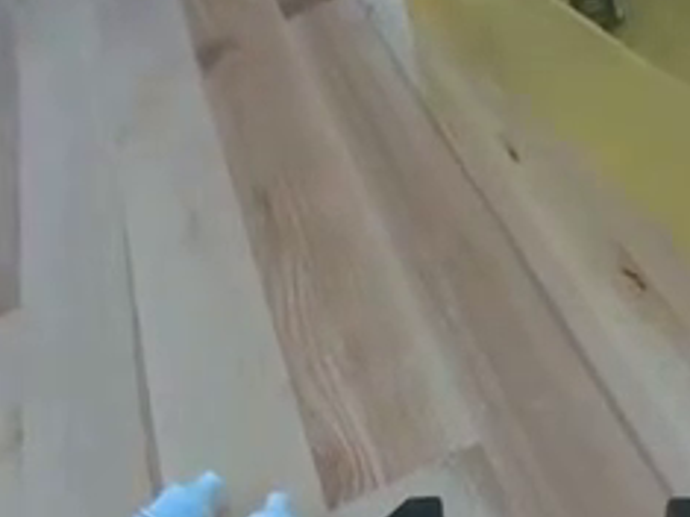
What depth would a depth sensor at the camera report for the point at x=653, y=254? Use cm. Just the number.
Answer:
26.6
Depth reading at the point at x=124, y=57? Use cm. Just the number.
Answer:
48.1
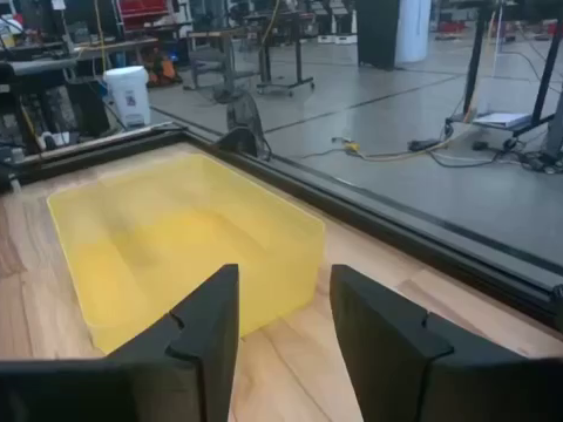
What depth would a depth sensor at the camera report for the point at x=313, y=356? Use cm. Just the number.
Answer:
27.4
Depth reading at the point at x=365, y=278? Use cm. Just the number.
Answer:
9.7
